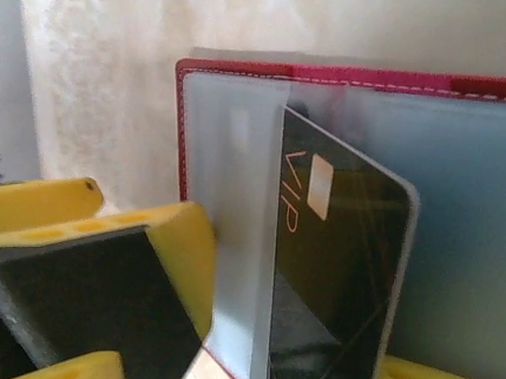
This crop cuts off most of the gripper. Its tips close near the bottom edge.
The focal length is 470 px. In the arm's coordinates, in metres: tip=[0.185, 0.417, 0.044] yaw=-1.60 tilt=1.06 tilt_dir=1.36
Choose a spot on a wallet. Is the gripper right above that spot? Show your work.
Wallet: pixel (385, 76)
Where the gripper would land: (292, 352)
Offset right in the picture ≈ 0.002 m
Offset up in the picture ≈ 0.057 m
Picture right, in the arm's axes = (cos(yaw), sin(yaw)) = (cos(-1.60), sin(-1.60)) = (-0.029, -1.000)
Picture up, in the arm's axes = (-sin(yaw), cos(yaw)) = (1.000, -0.029)
Move = offset right × picture right + offset up × picture up = 0.002 × (-0.029, -1.000) + 0.057 × (1.000, -0.029) = (0.057, -0.004) m
Goal = tip + move = (0.185, 0.417) + (0.057, -0.004) = (0.242, 0.413) m
Length of the move = √(0.057² + (-0.004)²) = 0.057 m
Lined up (within 0.02 m)? 0.057 ≥ 0.02, so no
